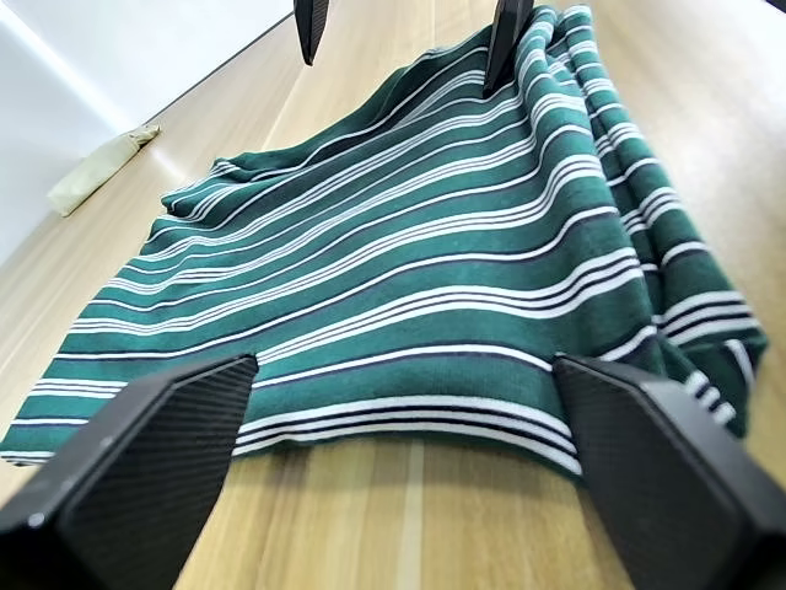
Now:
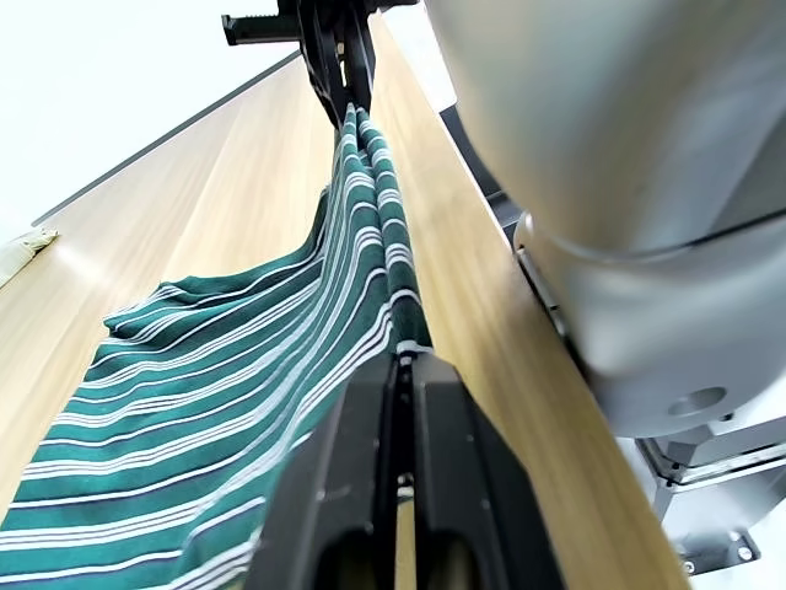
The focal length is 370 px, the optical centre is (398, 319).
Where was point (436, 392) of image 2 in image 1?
on the gripper
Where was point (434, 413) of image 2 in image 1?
on the gripper
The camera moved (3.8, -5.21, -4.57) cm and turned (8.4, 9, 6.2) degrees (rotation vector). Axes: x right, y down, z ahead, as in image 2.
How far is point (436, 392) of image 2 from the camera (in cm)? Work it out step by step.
In image 1: it moves with the camera, so can't triangulate
Estimated depth ≈ 7.4 cm
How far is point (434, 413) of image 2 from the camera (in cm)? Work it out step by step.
In image 1: it moves with the camera, so can't triangulate
Estimated depth ≈ 6.9 cm
